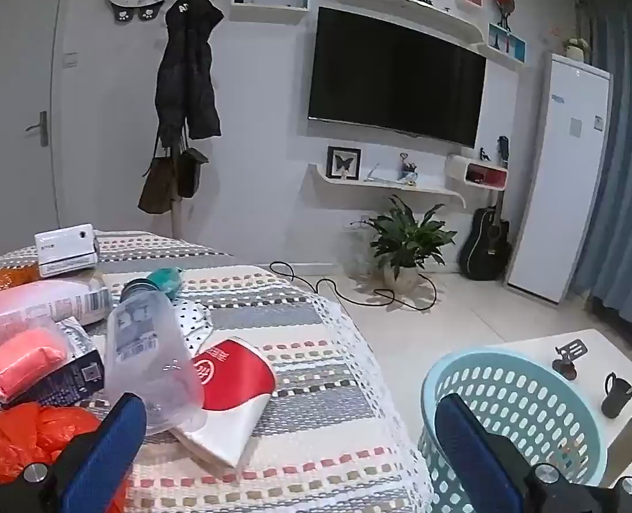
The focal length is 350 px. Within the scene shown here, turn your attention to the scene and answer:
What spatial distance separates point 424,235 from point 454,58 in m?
1.127

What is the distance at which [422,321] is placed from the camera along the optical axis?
1782 mm

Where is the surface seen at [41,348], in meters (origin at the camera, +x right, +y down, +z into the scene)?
(-0.175, 0.053, 0.170)

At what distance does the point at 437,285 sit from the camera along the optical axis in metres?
2.201

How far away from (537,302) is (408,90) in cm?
166.3

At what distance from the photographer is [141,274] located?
15.31 inches

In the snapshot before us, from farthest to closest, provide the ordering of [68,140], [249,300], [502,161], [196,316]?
[502,161] → [68,140] → [249,300] → [196,316]

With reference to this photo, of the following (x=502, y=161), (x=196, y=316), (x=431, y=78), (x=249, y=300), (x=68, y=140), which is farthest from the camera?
(x=502, y=161)

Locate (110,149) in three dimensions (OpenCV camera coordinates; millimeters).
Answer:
(-1045, -592, 1558)

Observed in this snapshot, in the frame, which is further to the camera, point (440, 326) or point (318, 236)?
point (318, 236)

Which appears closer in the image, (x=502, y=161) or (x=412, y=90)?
(x=412, y=90)

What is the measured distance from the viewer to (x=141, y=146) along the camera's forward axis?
160.3 centimetres

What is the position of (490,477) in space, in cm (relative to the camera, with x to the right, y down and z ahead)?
(4.3, 5.0, 6.4)

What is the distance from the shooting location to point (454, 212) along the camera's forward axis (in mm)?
2253

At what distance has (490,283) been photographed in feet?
7.682

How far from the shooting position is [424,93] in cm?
182.9

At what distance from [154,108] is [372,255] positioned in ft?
4.921

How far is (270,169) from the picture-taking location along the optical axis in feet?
6.032

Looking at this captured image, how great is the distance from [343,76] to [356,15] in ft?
1.226

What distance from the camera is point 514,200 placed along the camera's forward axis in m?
2.355

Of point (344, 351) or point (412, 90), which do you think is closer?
point (344, 351)

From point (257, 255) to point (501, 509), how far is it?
1994 millimetres

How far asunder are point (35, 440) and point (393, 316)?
70.13 inches
